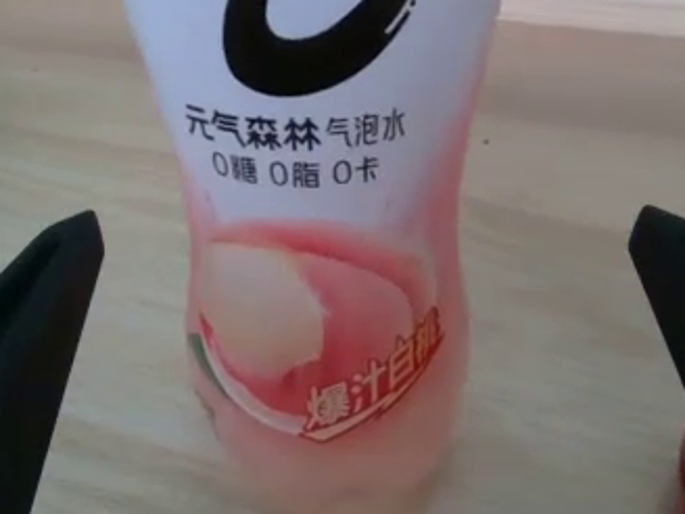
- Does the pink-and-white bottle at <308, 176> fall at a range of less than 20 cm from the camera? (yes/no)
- yes
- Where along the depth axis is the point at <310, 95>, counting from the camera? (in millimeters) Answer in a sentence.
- From where the picture was taken, the point at <310, 95> is about 108 mm away.
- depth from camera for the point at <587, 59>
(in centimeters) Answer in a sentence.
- Relative to the camera, the point at <587, 59> sits at a depth of 37.5 cm.
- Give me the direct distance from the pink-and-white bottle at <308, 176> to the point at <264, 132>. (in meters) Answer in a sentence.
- The estimated distance from the point at <264, 132> to the pink-and-white bottle at <308, 176> is 0.011 m.
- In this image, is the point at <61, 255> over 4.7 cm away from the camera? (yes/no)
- yes
